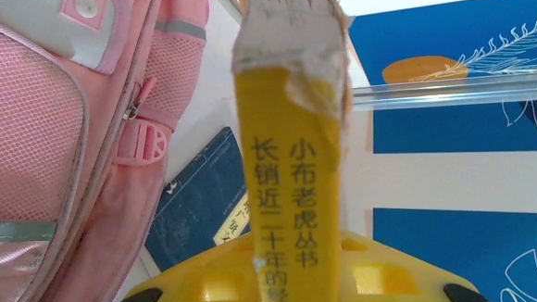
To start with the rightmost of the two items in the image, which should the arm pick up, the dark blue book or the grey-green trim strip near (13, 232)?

the dark blue book

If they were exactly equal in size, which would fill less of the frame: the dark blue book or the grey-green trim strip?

the dark blue book

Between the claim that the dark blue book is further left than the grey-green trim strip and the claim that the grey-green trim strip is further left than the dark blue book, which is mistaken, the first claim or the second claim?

the first claim

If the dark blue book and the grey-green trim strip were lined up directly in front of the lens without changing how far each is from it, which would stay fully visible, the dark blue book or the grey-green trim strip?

the grey-green trim strip

